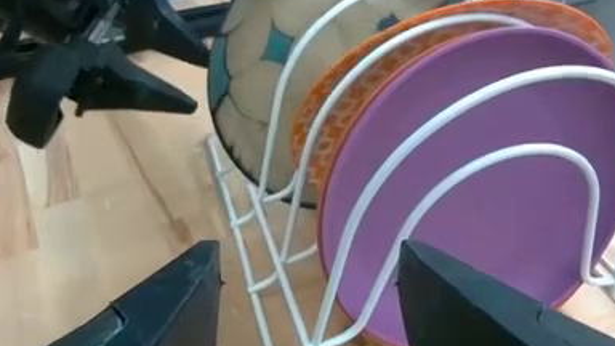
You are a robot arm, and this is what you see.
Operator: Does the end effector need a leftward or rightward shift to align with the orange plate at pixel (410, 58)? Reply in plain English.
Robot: From what I can see, right.
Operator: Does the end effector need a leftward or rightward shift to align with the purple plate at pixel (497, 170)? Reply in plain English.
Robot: From what I can see, right.
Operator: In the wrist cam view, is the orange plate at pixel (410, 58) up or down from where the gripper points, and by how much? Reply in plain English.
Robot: The orange plate at pixel (410, 58) is 1.7 centimeters up.
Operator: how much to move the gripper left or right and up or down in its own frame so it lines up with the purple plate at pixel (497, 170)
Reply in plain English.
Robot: The in-plane displacement from the gripper axis to the purple plate at pixel (497, 170) amounts to 11.1 centimeters right and 4.5 centimeters down.
